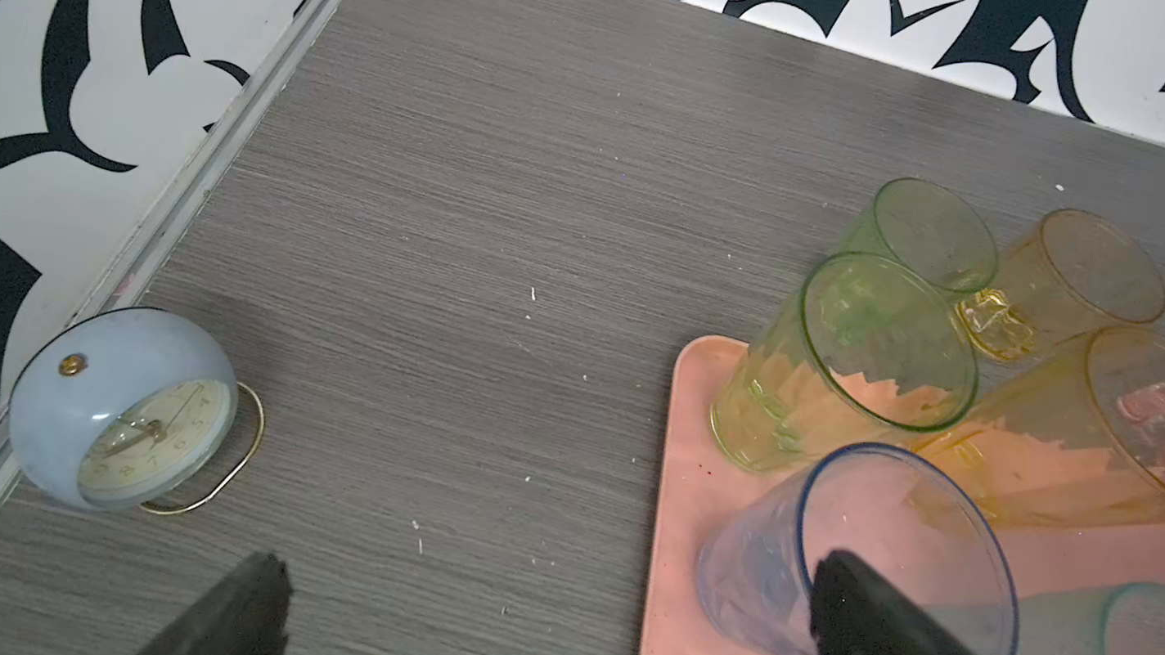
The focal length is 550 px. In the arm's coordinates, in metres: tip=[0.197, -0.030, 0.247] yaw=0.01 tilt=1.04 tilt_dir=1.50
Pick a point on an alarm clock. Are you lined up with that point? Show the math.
Alarm clock: at (123, 410)
Going straight down, the gripper lands at: (475, 631)
Gap right in the picture ≈ -0.163 m
Gap up in the picture ≈ 0.077 m
Picture right, in the arm's axes = (cos(yaw), sin(yaw)) = (cos(0.01), sin(0.01)) = (1.000, 0.010)
Picture up, in the arm's axes = (-sin(yaw), cos(yaw)) = (-0.010, 1.000)
Move = gap right × picture right + gap up × picture up = -0.163 × (1.000, 0.010) + 0.077 × (-0.010, 1.000) = (-0.164, 0.075) m
Target = tip + move = (0.197, -0.030) + (-0.164, 0.075) = (0.033, 0.045) m
Distance to move = √((-0.164)² + 0.075²) = 0.180 m
Lined up (within 0.02 m)? 0.180 ≥ 0.02, so no
